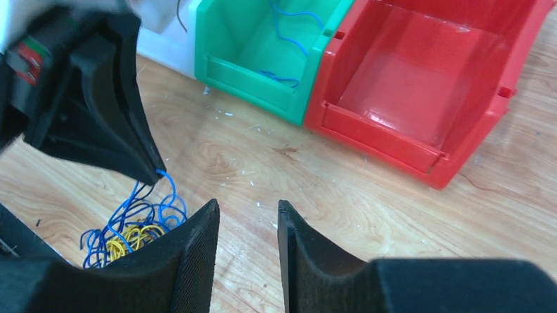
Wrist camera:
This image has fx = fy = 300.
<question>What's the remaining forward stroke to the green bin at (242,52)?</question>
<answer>9.0 inches along the approach axis.</answer>
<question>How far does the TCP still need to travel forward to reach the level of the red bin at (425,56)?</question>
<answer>7.3 inches.</answer>
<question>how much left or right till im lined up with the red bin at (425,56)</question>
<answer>6.4 inches to the right, approximately.</answer>
